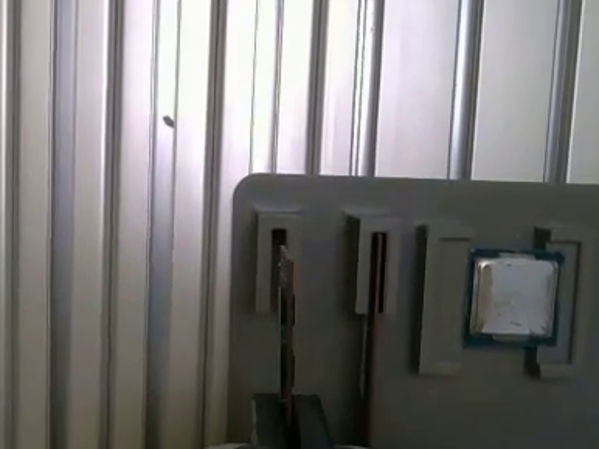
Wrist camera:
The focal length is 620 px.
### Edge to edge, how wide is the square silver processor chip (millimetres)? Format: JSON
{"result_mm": 33}

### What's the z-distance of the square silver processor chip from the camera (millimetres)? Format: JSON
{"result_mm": 231}

